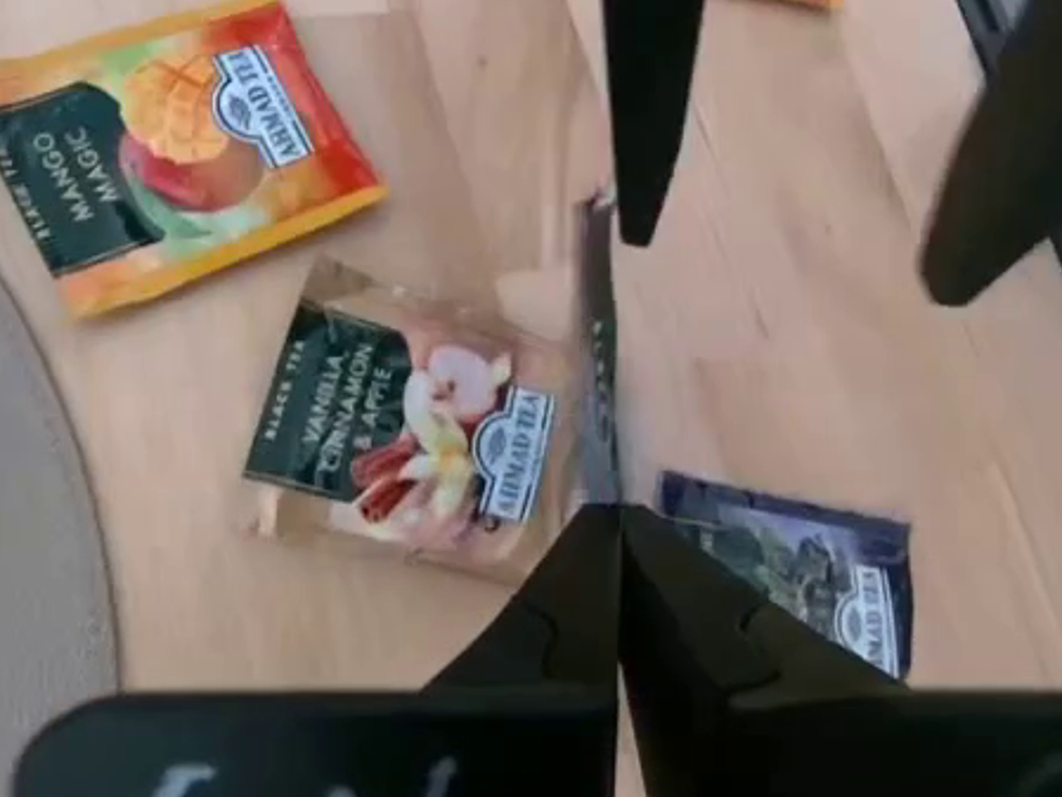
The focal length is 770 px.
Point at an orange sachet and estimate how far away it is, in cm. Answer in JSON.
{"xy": [176, 154], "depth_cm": 17.8}
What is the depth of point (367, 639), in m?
0.172
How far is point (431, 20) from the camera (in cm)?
20.8
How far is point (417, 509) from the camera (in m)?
0.178
